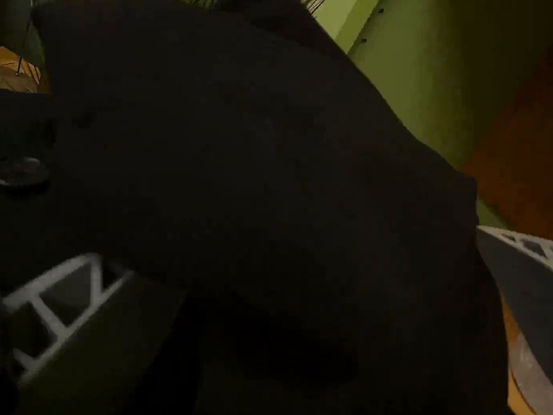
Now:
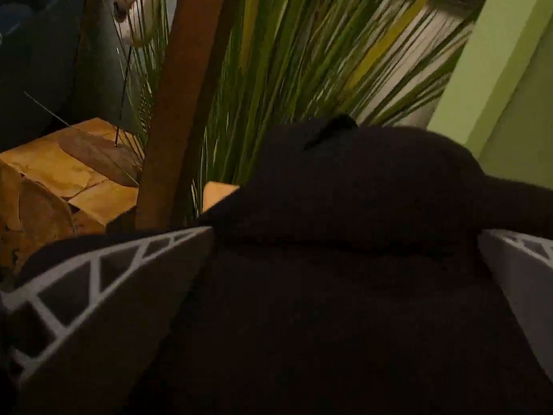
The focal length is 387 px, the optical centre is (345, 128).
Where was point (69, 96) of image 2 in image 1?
out of view
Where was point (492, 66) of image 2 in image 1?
[342, 12]
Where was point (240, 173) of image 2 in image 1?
hidden
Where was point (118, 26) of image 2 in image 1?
out of view
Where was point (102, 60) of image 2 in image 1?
out of view
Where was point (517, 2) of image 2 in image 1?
out of view
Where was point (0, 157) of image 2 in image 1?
out of view
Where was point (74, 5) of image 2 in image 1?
out of view
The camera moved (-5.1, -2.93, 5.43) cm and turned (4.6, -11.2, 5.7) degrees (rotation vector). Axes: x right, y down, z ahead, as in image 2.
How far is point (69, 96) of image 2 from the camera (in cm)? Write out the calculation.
In image 1: out of view, so can't triangulate
Depth ≈ 121.2 cm
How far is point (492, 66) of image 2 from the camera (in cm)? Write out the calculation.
In image 1: (342, 12)
Lens distortion: small
With the camera's turn undone = (342, 12) rotated by (-4.6, 11.2, -5.7) degrees = (408, 41)
Disparity in x = 408 - 492 = -84 px
Pixels from centre = 408 - 345 = 63 px
Depth = (focal length * move right - pixels from centre * move ahead) / disparity = (387 * (-5.1) - 63 * 5.43) / (-84) = (-1973.7 - 342.09) / (-84) = -2315.79 / (-84) = 27.6 cm
